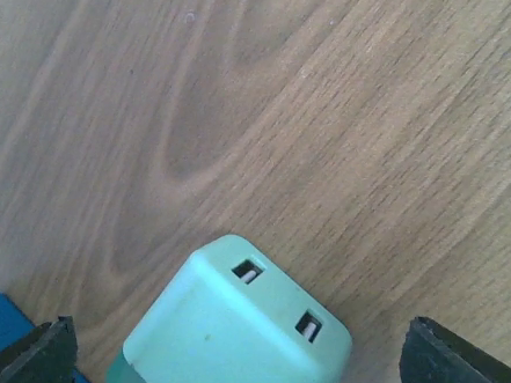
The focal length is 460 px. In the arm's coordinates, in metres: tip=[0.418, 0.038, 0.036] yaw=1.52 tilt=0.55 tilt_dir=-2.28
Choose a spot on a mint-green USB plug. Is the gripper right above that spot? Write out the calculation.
Mint-green USB plug: pixel (235, 354)
Where the gripper would land: (236, 347)
Offset right in the image ≈ -0.001 m
Offset up in the image ≈ -0.002 m
Image right, in the arm's axes = (cos(yaw), sin(yaw)) = (cos(1.52), sin(1.52)) = (0.051, 0.999)
Image up, in the arm's axes = (-sin(yaw), cos(yaw)) = (-0.999, 0.051)
Move = offset right × image right + offset up × image up = -0.001 × (0.051, 0.999) + (-0.002) × (-0.999, 0.051) = (0.002, -0.001) m
Target = tip + move = (0.418, 0.038) + (0.002, -0.001) = (0.420, 0.037) m
Length of the move = √(0.002² + (-0.001)²) = 0.002 m
Lined up (within 0.02 m)? 0.002 < 0.02, so yes
